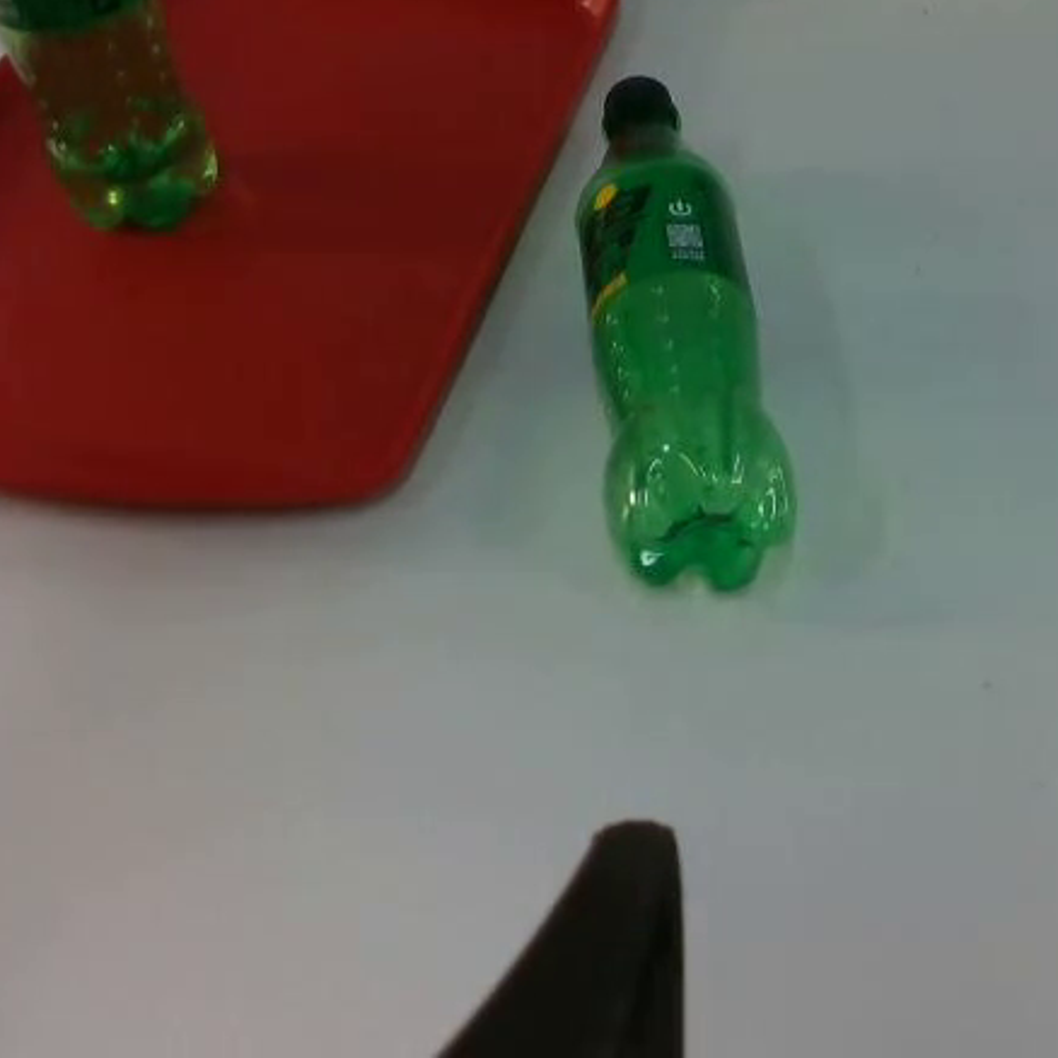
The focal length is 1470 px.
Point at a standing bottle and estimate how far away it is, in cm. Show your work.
Location: (95, 68)
Endpoints: (22, 81), (166, 33)
Span in pixels = √((166 − 22)² + (81 − 33)²) = 152 px
Actual span ≈ 5.5 cm
Depth = focal length × actual span / span in pixels = 1470 × 5.5 / 152 = 53.2 cm
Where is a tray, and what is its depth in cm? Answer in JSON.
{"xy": [339, 262], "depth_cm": 59.2}
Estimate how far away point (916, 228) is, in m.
0.607
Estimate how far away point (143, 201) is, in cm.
59.1
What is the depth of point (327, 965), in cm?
40.6
